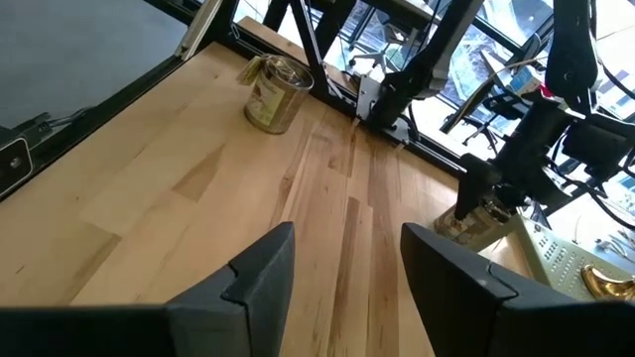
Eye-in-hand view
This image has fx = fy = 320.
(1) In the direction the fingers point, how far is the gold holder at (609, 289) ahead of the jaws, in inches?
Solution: The gold holder at (609, 289): 7 inches.
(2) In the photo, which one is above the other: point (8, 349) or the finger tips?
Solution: The finger tips appear above point (8, 349) in the photo.
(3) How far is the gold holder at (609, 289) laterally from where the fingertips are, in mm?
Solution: Roughly 294 millimeters to the right for the gold holder at (609, 289).
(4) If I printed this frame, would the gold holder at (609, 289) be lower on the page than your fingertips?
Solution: Yes.
